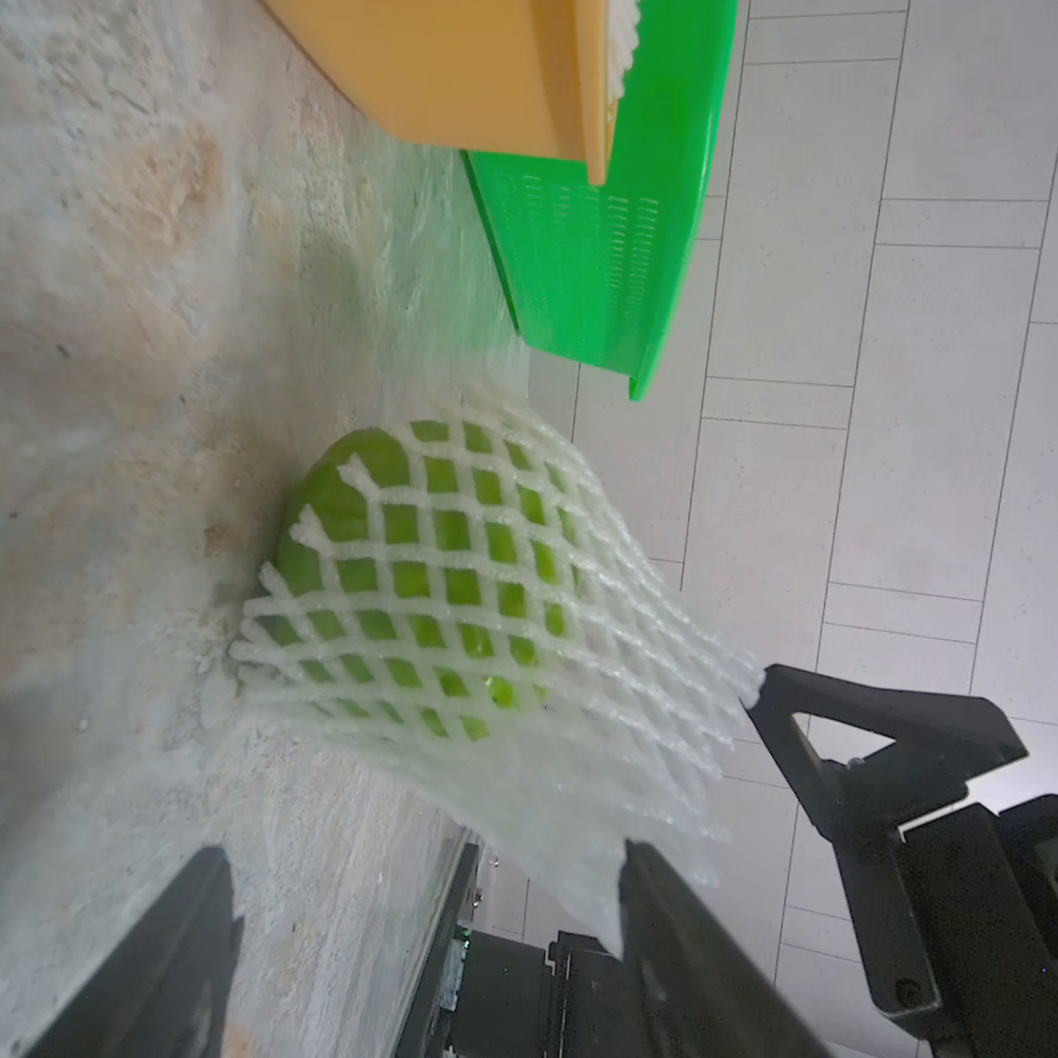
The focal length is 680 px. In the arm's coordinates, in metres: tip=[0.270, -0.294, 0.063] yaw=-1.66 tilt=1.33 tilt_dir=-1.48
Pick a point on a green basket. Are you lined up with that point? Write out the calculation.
Green basket: pixel (592, 249)
Where the gripper would land if it went straight down: (107, 798)
Error right in the image ≈ 0.267 m
Error up in the image ≈ 0.080 m
Image right, in the arm's axes = (cos(yaw), sin(yaw)) = (cos(-1.66), sin(-1.66)) = (-0.089, -0.996)
Image up, in the arm's axes = (-sin(yaw), cos(yaw)) = (0.996, -0.089)
Move = error right × image right + error up × image up = 0.267 × (-0.089, -0.996) + 0.080 × (0.996, -0.089) = (0.056, -0.273) m
New position = tip + move = (0.270, -0.294) + (0.056, -0.273) = (0.326, -0.567) m
Distance to move = √(0.056² + (-0.273)²) = 0.279 m
Lined up (within 0.02 m)? 0.279 ≥ 0.02, so no
